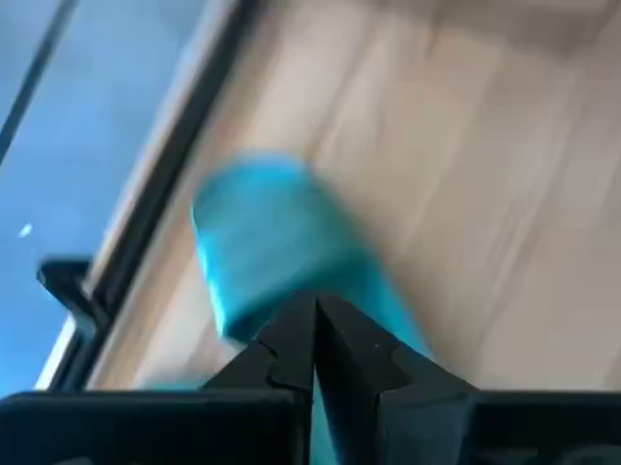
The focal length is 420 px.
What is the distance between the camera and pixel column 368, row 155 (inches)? It's about 12.2 in away.
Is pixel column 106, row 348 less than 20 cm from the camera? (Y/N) N
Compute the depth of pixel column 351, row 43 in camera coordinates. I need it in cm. Approximately 32.3 cm.
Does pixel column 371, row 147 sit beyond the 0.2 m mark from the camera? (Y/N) Y
